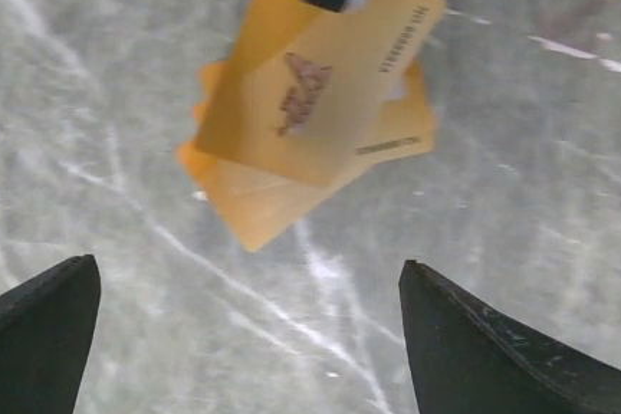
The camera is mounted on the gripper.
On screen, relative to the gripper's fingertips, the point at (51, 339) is lower.
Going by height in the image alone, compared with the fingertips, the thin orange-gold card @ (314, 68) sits higher.
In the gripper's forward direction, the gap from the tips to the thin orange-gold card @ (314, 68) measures 7.6 cm.
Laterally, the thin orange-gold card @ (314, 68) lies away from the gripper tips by 1.8 cm right.
